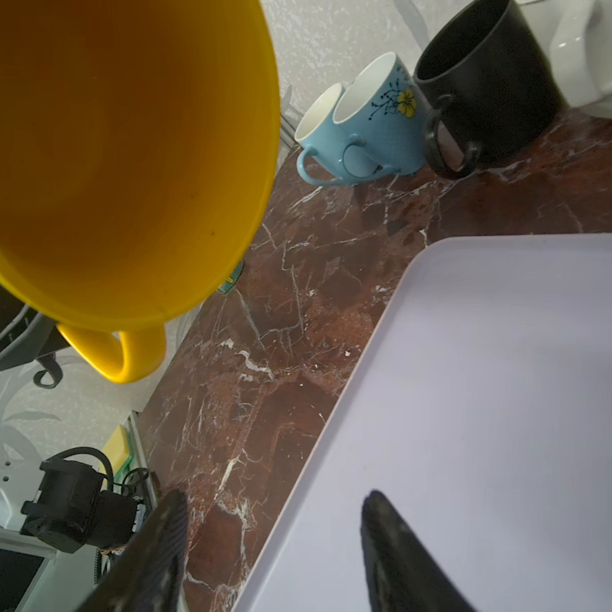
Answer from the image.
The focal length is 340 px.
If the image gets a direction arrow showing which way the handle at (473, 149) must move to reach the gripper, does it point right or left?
Left

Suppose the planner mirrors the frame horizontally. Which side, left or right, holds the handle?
Left

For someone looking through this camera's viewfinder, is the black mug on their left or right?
Right

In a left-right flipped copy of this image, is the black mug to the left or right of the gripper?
Left

